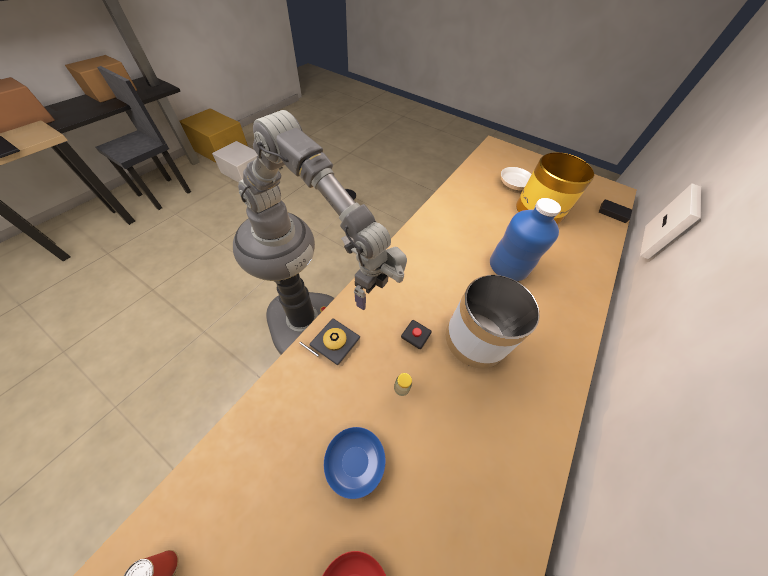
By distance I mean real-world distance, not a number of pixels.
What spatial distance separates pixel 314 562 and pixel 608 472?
850 mm

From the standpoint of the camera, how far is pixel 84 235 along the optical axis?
2407 millimetres

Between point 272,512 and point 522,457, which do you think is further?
point 522,457

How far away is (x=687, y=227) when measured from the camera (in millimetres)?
1104

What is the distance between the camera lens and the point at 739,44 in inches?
65.87

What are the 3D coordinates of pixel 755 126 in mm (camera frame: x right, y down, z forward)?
(1404, -610, 1077)

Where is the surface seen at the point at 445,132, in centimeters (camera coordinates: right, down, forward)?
(80.8, -204.3, 374.4)

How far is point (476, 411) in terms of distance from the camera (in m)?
0.98

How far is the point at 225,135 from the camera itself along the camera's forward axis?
2918 mm

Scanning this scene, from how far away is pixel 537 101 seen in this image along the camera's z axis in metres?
3.56

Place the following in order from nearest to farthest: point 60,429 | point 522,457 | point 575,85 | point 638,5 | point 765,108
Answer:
point 522,457, point 765,108, point 60,429, point 638,5, point 575,85

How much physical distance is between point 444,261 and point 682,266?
85.2 cm

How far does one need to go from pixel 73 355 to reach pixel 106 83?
205.9 cm

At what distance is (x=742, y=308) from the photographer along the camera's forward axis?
70.7cm

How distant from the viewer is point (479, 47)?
352.0 cm

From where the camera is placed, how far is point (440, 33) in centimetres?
364.8

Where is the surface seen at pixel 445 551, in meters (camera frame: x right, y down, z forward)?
(0.166, 0.712, 0.770)

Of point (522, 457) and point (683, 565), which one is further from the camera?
point (522, 457)

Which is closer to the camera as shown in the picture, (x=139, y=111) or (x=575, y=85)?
(x=139, y=111)

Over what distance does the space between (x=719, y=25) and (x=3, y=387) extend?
6.00m

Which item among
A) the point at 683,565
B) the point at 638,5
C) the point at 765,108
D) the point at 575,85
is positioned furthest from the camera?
the point at 575,85

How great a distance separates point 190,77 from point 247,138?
0.70 m

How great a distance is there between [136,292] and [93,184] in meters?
0.90
